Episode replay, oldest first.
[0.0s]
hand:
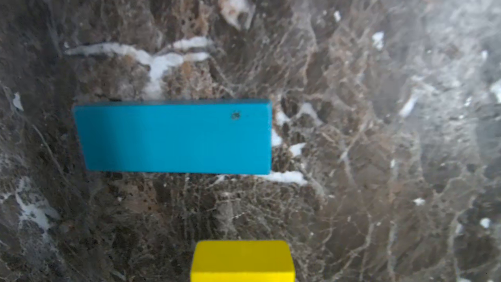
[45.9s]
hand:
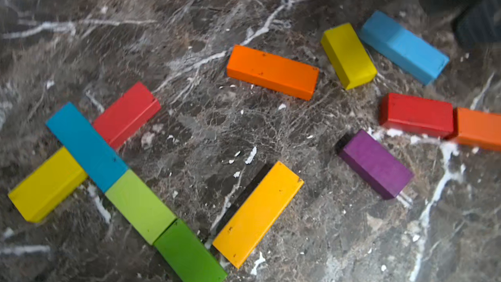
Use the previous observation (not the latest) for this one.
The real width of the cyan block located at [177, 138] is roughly 30 millimeters.
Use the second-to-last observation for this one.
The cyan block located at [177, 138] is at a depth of 118 millimeters.
